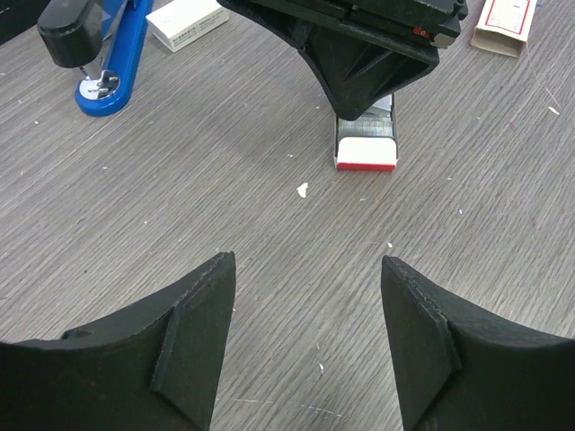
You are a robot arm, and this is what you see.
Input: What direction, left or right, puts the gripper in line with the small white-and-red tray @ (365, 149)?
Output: right
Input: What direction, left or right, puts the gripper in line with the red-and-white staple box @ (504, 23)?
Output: right
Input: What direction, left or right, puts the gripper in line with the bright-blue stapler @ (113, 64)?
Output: left
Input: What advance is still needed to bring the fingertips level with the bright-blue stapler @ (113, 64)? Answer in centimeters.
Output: 18.5
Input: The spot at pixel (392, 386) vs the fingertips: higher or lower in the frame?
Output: lower
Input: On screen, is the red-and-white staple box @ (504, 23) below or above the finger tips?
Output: above
